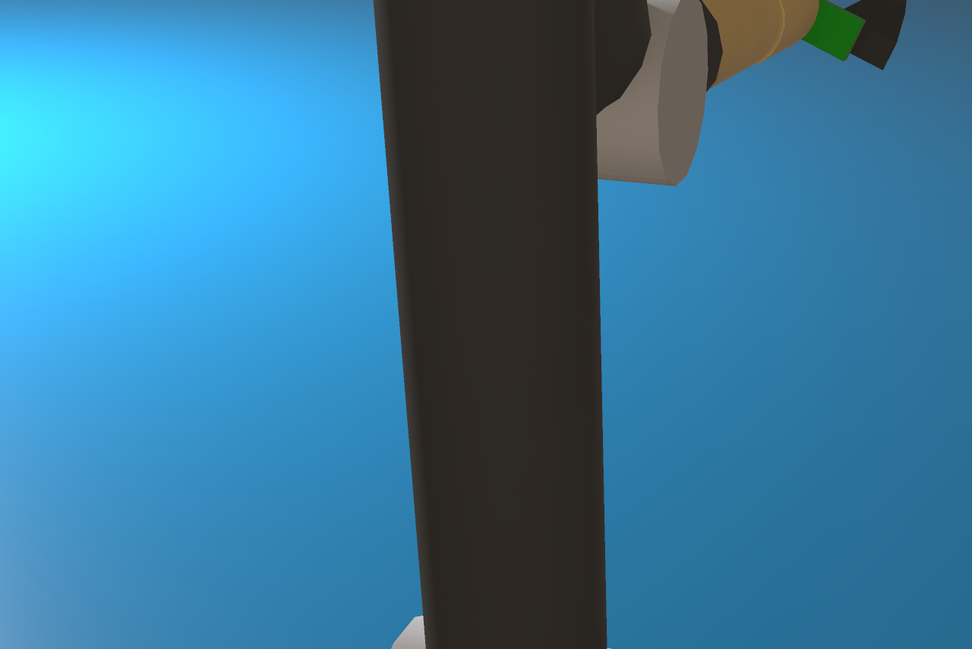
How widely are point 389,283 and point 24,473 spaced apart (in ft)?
1.242

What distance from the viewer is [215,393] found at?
3.360ft

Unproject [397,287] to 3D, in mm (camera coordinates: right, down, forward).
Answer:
(-22, -9, 395)

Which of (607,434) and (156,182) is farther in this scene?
(156,182)

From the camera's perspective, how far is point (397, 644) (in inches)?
18.20

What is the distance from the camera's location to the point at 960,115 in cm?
172.5

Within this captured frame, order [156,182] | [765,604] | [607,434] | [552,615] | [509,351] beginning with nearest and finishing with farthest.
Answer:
[509,351] → [552,615] → [765,604] → [607,434] → [156,182]

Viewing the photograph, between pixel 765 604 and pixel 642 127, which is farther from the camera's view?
pixel 765 604

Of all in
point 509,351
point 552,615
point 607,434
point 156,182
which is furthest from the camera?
point 156,182

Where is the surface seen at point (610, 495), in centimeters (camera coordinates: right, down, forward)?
(6.8, 9.4, 88.2)

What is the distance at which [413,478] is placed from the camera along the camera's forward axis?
1.373ft

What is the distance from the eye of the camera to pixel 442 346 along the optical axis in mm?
387

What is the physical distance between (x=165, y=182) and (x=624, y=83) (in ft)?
3.410

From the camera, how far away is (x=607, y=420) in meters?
0.977

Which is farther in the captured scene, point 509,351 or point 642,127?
point 642,127

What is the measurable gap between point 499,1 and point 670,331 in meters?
0.787

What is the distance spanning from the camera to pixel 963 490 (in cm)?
88.2

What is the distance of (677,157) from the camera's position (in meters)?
0.561

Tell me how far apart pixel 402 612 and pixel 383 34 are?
0.452m

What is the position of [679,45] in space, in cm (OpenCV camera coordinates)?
(6.6, -9.5, 54.4)

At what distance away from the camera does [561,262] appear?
37.9 cm

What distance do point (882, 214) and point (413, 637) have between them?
100.2 cm

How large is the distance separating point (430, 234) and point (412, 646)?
0.143m
